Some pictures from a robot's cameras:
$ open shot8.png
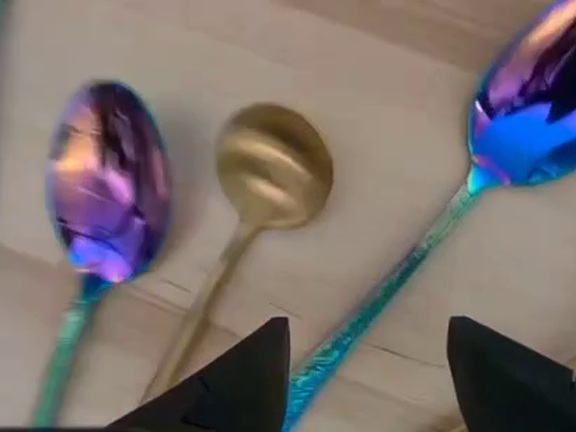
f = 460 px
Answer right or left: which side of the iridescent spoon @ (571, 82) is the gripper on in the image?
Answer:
Left.
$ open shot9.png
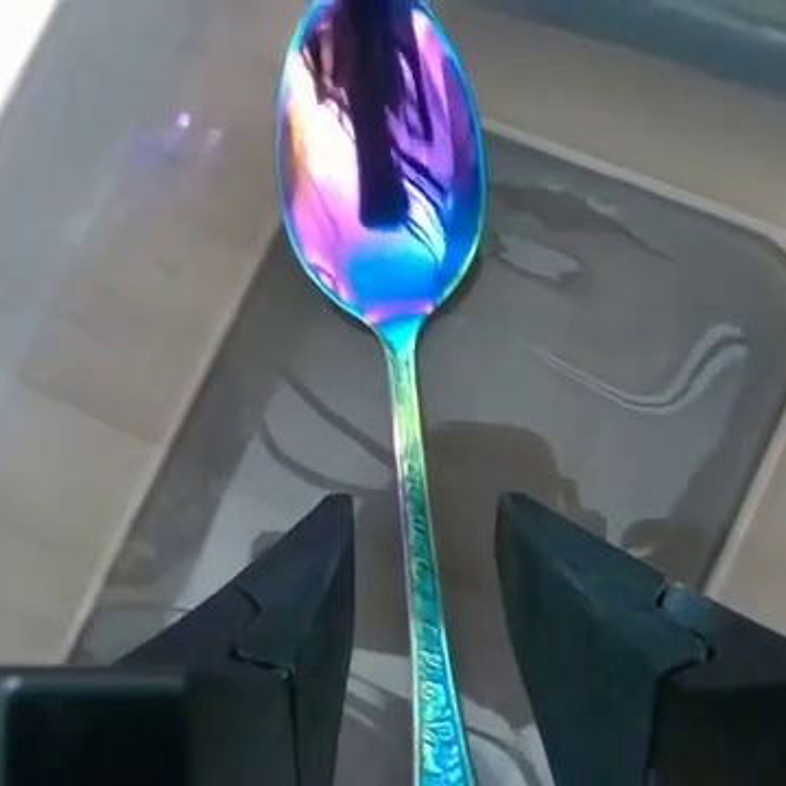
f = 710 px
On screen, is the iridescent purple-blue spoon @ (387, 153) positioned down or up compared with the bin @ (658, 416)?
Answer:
Up.
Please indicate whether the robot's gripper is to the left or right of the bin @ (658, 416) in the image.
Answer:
Left.
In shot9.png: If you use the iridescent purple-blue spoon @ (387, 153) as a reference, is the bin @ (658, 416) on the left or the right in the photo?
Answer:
Right.
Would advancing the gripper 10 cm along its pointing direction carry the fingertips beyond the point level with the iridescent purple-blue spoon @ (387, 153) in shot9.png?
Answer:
Yes.
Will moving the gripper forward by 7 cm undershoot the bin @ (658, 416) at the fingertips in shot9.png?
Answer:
No.
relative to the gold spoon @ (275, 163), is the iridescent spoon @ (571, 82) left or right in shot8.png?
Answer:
Right.
